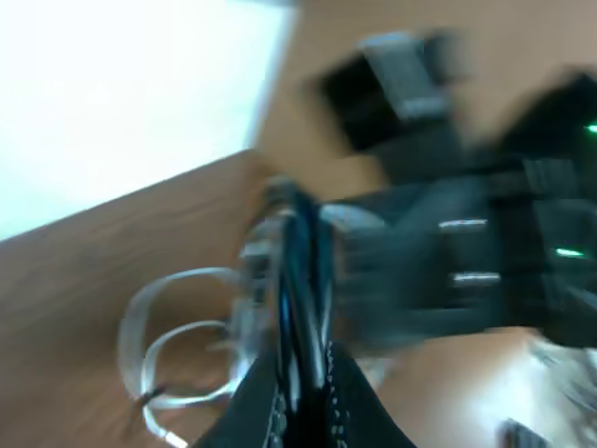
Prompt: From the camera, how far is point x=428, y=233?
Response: Point x=428, y=233 appears at a camera distance of 13.8 cm.

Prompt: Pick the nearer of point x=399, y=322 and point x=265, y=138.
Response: Looking at point x=399, y=322 and point x=265, y=138, the camera sits closer to point x=399, y=322.

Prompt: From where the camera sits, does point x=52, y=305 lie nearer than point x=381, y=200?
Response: No

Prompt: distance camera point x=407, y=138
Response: The estimated depth of point x=407, y=138 from the camera is 17.2 cm.

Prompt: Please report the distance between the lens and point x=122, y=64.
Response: Point x=122, y=64 is at a depth of 55.8 cm.

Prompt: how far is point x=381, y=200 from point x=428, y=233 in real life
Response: The 3D distance between point x=428, y=233 and point x=381, y=200 comes to 2.3 cm.

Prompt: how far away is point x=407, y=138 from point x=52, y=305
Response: As the crow flies, point x=52, y=305 to point x=407, y=138 is 50.0 cm.

